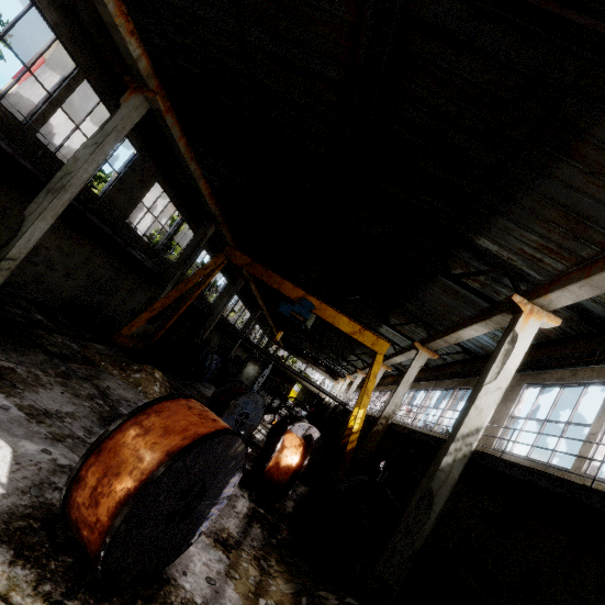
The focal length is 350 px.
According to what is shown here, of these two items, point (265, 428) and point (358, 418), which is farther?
point (265, 428)

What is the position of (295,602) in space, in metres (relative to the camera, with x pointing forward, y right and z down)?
(5.21, -0.11, 4.65)

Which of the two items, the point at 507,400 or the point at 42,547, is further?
the point at 507,400

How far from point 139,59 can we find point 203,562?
39.0 feet

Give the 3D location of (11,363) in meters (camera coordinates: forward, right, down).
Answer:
(7.43, -6.35, 1.36)

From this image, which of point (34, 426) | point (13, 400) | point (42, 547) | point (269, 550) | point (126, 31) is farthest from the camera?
point (126, 31)

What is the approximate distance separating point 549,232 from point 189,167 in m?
12.3

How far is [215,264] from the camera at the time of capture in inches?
675

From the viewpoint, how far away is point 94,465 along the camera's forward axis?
362cm

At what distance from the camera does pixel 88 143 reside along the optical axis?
10.0 meters

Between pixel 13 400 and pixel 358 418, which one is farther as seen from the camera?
pixel 358 418

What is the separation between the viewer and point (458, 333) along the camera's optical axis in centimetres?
1285

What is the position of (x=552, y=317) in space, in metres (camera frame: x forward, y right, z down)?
(8.64, 6.03, 0.40)

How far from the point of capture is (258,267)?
1751cm

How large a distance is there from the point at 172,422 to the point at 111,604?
194 centimetres

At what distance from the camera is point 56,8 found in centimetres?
1011

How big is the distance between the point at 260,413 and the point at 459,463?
689 centimetres

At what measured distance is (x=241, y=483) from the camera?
9264mm

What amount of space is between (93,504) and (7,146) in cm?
917

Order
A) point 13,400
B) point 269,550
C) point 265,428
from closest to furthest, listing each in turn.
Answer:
point 13,400
point 269,550
point 265,428

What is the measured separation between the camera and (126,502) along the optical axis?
334cm

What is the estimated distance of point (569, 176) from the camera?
7499 millimetres

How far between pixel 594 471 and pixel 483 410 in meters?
3.16
